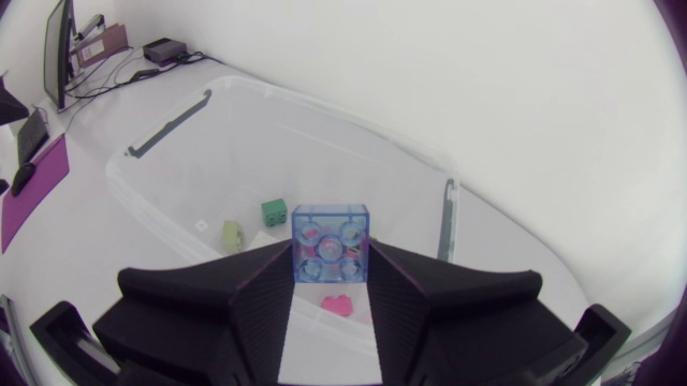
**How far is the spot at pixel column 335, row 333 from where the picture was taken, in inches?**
About 4.3 in from the camera.

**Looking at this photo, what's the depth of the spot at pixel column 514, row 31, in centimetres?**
Its depth is about 24.6 cm.

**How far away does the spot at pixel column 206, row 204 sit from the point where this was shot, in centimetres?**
It's roughly 31.2 cm from the lens.

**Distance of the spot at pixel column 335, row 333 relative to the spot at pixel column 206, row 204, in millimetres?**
The distance is about 276 mm.

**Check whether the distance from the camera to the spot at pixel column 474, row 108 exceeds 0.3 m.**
Yep.

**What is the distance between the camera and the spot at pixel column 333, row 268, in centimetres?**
Roughly 9.3 cm.

